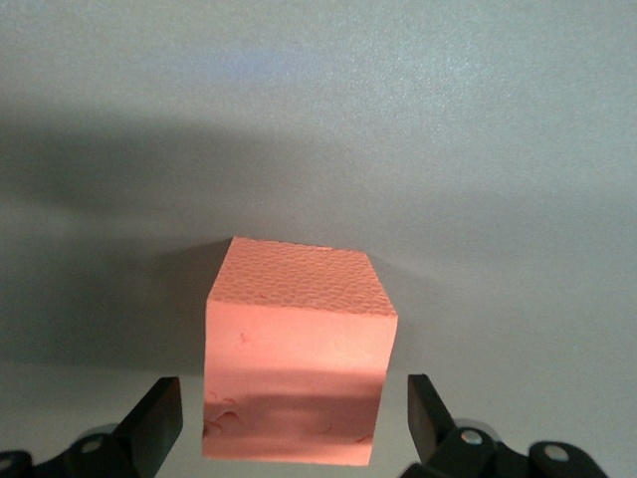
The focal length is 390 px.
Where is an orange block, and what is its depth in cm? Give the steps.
Location: (302, 319)
Endpoints: (206, 346), (389, 356)
Size in pixels = √((389 - 206)² + (356 - 346)²) = 183 px
Real size ≈ 5.7 cm
Depth = focal length · real size / size in pixels = 390 · 5.7 / 183 = 12.1 cm
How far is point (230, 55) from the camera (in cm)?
14.5
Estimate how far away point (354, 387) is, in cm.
12.5
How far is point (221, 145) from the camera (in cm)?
15.5
